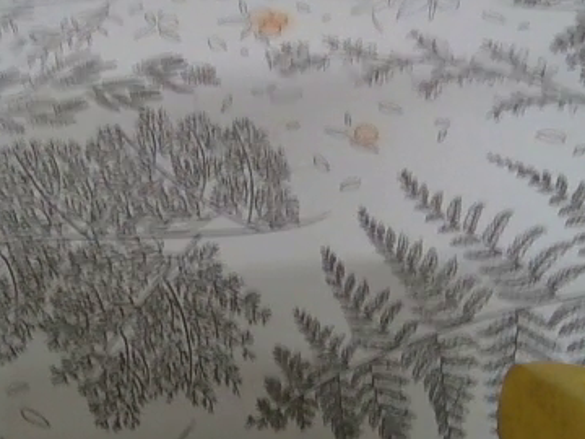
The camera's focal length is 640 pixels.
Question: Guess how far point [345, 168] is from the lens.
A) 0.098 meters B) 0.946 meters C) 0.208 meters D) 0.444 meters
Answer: C) 0.208 meters

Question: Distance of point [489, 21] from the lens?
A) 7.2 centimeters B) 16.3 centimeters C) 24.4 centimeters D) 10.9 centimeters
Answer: C) 24.4 centimeters

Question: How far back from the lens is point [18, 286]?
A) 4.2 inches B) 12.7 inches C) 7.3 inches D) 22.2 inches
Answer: C) 7.3 inches

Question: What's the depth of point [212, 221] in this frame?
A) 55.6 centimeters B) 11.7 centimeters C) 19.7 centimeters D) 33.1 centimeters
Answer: C) 19.7 centimeters

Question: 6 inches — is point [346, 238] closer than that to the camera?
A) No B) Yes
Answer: A) No

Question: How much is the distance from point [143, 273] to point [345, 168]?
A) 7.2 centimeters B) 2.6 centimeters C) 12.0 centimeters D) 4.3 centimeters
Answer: A) 7.2 centimeters

